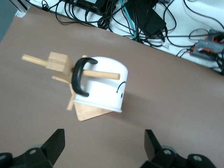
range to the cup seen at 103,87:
22.5 cm
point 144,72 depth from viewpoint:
53.0 cm
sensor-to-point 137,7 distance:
55.7 cm
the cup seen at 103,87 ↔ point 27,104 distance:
43.3 cm
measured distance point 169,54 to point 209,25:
22.6 cm
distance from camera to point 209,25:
56.9 cm
